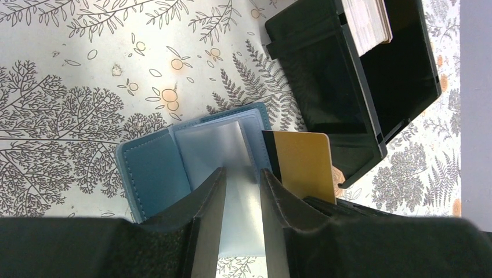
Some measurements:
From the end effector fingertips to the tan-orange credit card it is 4 centimeters.
